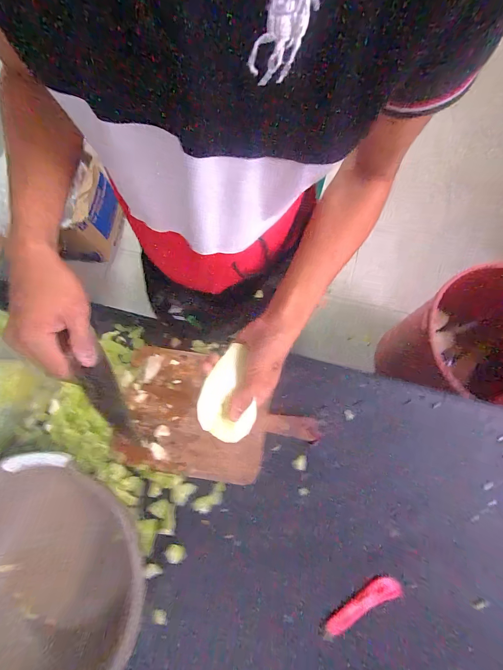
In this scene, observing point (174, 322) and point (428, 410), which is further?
point (428, 410)

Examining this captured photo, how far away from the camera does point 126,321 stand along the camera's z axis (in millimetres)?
670

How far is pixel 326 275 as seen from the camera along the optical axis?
0.375m

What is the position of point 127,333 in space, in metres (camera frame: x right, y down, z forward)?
(-0.275, -0.003, 0.668)

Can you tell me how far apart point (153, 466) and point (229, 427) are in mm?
317

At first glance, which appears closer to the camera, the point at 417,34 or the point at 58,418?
the point at 417,34

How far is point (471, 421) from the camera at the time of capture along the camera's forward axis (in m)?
0.627

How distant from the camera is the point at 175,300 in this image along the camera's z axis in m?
0.497

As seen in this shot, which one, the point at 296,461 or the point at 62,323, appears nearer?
the point at 62,323

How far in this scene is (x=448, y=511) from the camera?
0.628 m

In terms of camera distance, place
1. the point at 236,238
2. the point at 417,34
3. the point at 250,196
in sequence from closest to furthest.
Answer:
the point at 417,34 → the point at 250,196 → the point at 236,238

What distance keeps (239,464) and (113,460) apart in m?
0.245

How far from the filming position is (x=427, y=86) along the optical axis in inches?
9.20

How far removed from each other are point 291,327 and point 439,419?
476mm

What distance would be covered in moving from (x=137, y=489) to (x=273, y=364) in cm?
42.9

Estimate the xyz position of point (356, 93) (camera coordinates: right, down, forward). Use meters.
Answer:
(0.084, -0.193, 0.240)

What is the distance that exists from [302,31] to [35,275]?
303 millimetres

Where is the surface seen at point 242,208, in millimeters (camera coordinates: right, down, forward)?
(-9, -127, 303)

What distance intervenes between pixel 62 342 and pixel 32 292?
57 millimetres

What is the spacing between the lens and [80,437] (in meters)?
0.593

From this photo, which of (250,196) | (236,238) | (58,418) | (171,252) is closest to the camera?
(250,196)

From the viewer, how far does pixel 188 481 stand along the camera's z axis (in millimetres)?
581

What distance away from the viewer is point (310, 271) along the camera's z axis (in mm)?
374
